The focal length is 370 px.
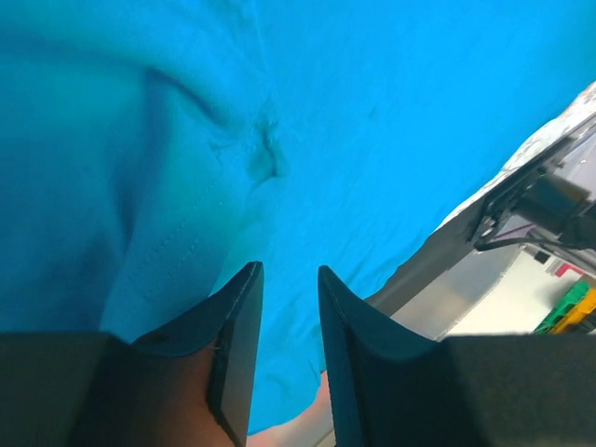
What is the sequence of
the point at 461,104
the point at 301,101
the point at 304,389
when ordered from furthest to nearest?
the point at 304,389 → the point at 461,104 → the point at 301,101

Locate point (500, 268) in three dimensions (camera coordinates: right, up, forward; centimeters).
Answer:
(44.9, -8.9, 77.5)

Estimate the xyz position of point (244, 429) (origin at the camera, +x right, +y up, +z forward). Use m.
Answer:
(-0.012, -0.055, 0.097)

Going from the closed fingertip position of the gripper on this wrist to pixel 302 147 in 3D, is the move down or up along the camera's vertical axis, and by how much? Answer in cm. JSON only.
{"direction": "up", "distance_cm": 5.1}

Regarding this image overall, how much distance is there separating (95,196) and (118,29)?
0.046 metres

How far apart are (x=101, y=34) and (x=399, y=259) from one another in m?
0.266

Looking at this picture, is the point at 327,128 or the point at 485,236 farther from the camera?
the point at 485,236

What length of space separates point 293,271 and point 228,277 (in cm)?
4.9

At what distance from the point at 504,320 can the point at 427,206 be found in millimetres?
2637

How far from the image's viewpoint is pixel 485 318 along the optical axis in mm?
2458

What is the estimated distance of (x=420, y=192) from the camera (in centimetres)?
25.8

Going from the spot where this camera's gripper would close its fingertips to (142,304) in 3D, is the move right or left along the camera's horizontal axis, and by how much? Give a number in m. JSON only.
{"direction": "left", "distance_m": 0.049}

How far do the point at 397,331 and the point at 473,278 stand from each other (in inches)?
24.65

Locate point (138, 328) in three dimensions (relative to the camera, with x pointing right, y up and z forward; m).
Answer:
(-0.052, -0.035, 0.125)

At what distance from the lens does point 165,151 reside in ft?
0.356

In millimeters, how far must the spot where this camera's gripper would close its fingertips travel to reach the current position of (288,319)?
100

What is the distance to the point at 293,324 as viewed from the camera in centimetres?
24.8

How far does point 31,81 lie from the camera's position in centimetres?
8.2

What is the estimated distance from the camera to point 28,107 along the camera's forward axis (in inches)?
3.31

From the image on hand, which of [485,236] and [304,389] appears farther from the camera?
[485,236]

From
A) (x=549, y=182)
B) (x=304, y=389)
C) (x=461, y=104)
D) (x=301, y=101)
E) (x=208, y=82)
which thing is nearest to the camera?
(x=208, y=82)

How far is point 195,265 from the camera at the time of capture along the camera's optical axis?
132 mm

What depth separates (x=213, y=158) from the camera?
0.126 meters

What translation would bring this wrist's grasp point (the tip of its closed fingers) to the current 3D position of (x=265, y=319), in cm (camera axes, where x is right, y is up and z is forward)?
(-1.3, -3.7, 6.7)

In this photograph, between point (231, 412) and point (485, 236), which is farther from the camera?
point (485, 236)

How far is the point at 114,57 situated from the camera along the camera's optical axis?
0.291ft

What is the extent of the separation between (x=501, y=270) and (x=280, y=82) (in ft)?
2.724
